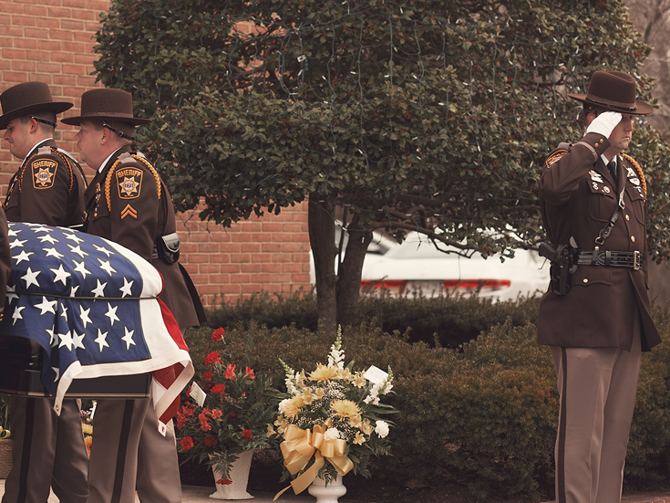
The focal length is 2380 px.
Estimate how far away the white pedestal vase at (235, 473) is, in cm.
1411.8
